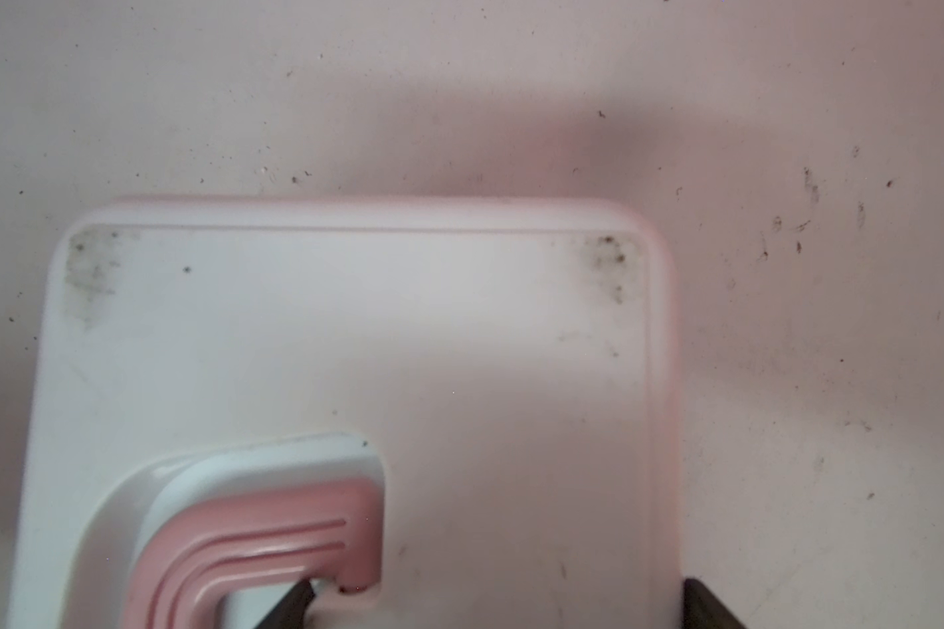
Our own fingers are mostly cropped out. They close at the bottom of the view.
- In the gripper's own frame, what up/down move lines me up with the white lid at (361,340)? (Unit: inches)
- It's 1.9 in up.
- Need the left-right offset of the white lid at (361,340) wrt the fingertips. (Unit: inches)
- It comes to 1.0 in left.
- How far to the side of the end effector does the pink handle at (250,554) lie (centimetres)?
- From here, 4.9 cm left.
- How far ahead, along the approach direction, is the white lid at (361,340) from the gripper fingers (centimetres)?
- Looks like 2.0 cm.
